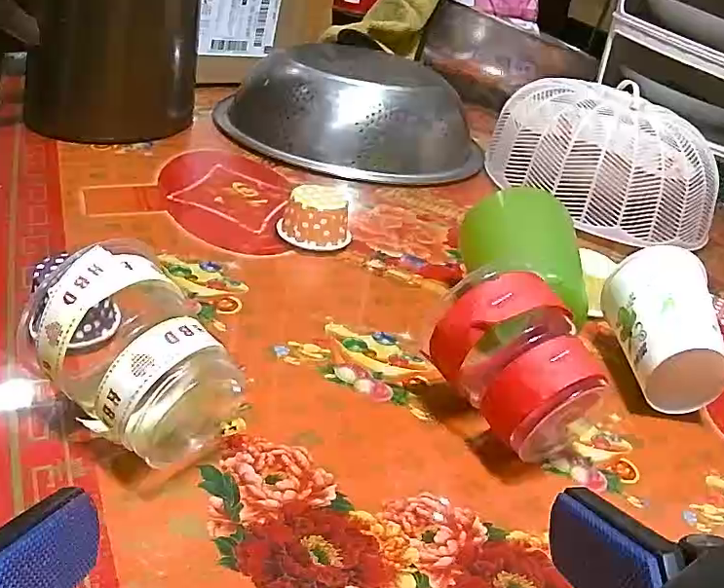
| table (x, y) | column 90, row 185 |
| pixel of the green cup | column 523, row 248 |
